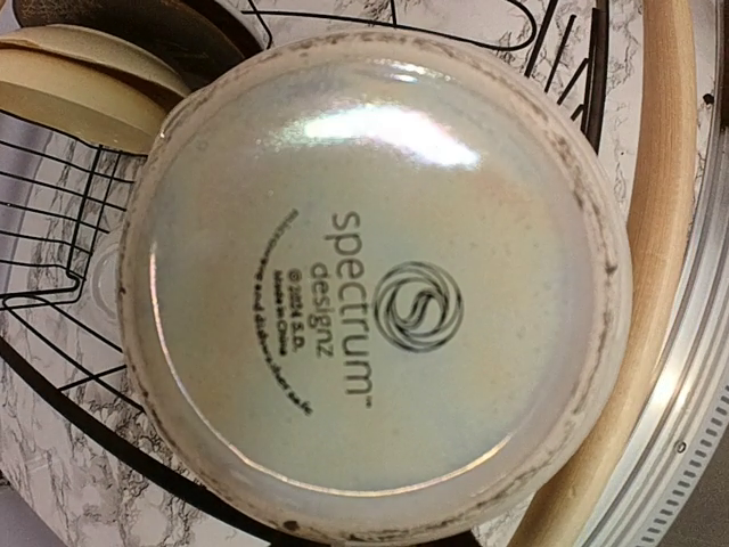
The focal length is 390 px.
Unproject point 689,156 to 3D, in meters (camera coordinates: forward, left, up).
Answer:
(0.076, -0.087, 0.034)

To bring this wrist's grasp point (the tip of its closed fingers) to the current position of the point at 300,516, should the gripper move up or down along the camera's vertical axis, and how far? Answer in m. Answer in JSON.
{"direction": "up", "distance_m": 0.017}

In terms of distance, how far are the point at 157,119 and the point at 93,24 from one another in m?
0.080

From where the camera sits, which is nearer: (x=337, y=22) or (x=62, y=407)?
(x=62, y=407)

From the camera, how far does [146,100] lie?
182 mm

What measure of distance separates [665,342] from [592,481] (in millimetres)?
253

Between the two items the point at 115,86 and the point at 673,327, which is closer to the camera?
the point at 115,86

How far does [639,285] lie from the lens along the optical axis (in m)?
0.081

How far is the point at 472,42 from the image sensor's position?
11.08 inches

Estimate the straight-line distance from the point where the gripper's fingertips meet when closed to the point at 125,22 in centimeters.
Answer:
25.9

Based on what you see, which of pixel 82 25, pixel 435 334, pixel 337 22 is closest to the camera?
pixel 435 334

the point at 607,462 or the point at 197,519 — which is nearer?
the point at 607,462

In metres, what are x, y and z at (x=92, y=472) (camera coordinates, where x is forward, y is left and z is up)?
(0.342, 0.337, -0.230)

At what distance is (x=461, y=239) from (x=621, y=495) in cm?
34.9

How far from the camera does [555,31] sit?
0.883 ft

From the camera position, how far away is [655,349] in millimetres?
79

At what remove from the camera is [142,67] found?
6.58 inches

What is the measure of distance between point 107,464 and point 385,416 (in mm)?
460

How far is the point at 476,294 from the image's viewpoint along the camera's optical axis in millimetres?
48

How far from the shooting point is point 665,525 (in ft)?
0.793

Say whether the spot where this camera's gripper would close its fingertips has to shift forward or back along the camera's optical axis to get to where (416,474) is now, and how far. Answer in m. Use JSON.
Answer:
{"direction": "back", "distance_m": 0.044}

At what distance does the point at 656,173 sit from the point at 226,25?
0.218m

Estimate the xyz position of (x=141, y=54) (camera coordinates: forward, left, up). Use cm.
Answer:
(17.2, 13.6, 13.5)

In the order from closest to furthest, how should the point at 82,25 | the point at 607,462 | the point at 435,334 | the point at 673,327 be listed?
the point at 435,334, the point at 607,462, the point at 82,25, the point at 673,327

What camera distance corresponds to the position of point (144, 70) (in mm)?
168

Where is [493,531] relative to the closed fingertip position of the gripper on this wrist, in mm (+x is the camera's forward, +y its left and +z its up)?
(178, -104, -161)

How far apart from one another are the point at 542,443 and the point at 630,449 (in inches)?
12.16
